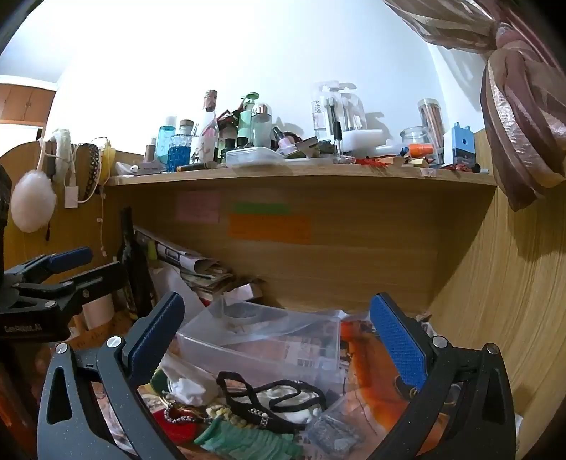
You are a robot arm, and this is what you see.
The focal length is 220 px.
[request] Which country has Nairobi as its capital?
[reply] Kenya
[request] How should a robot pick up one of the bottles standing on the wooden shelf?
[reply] Grip it gently around the body and lift it straight up so it doesn't knock over its neighbours.
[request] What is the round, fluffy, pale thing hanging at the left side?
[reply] A fluffy pom-pom or duster
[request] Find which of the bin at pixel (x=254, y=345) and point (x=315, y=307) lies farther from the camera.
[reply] point (x=315, y=307)
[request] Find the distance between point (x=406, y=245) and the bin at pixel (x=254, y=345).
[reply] about 40.0 cm
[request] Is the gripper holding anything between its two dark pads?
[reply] No, the pads are open and nothing is gripped between them.
